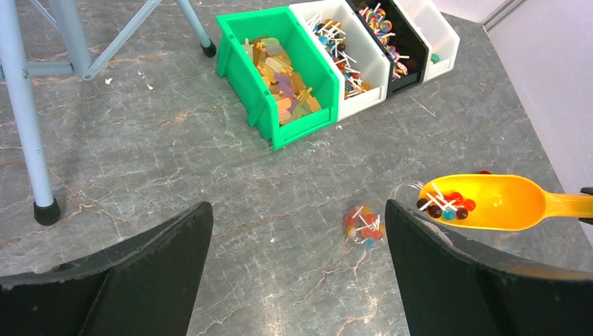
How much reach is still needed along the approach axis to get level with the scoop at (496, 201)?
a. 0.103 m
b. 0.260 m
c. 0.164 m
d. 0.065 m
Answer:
a
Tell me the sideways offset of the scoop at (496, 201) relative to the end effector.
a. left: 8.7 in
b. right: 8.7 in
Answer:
b
